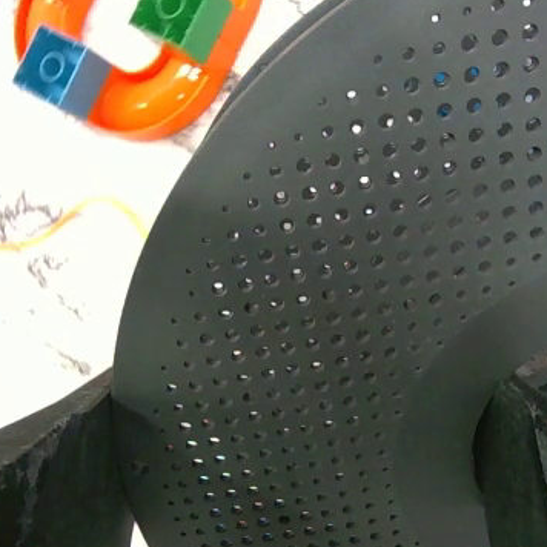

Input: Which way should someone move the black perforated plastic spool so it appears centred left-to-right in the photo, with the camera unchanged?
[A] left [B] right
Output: [A]
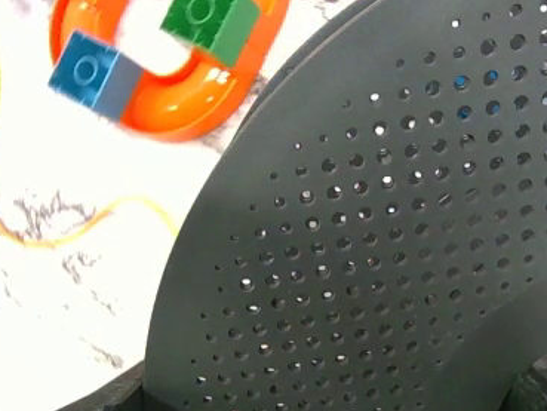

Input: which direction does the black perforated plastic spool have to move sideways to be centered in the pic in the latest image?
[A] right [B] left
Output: [B]
